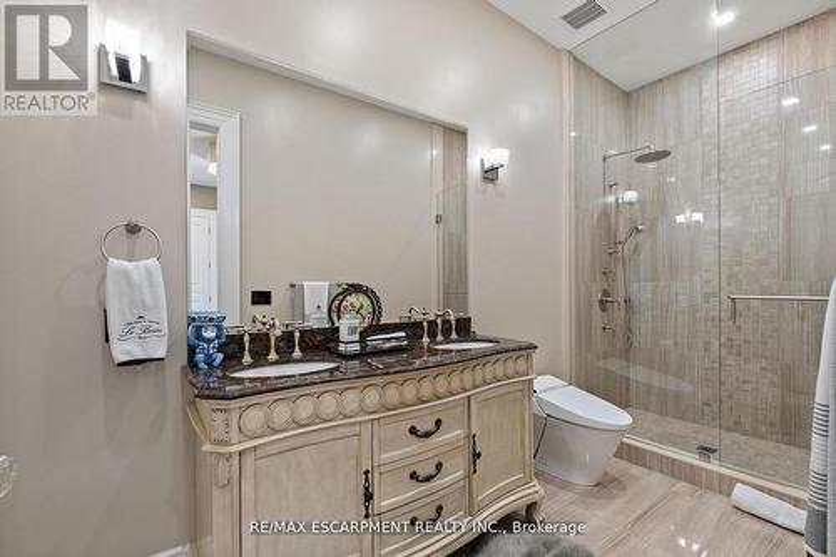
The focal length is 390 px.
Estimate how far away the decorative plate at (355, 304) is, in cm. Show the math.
Edge pixels: (328, 306), (382, 306)
Real size ≈ 26.7 cm
Apparent size = 382 - 328 = 54 px
Distance from the camera = focal length * real size / apparent size = 390 * 26.7 / 54 = 192.8 cm
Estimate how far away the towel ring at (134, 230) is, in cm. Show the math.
Edge pixels: (100, 241), (161, 241)
Real size ≈ 21.6 cm
Apparent size = 161 - 100 = 61 px
Distance from the camera = focal length * real size / apparent size = 390 * 21.6 / 61 = 138.1 cm
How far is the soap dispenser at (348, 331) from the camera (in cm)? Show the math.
Edge pixels: (349, 311), (348, 355)
Real size ≈ 18.5 cm
Apparent size = sqrt((349 - 348)^2 + (355 - 311)^2) = 44 px
Distance from the camera = focal length * real size / apparent size = 390 * 18.5 / 44 = 164.0 cm
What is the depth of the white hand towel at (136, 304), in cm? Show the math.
Edge pixels: (132, 261), (140, 361)
Real size ≈ 33.4 cm
Apparent size = sqrt((140 - 132)^2 + (361 - 261)^2) = 100 px
Distance from the camera = focal length * real size / apparent size = 390 * 33.4 / 100 = 130.3 cm
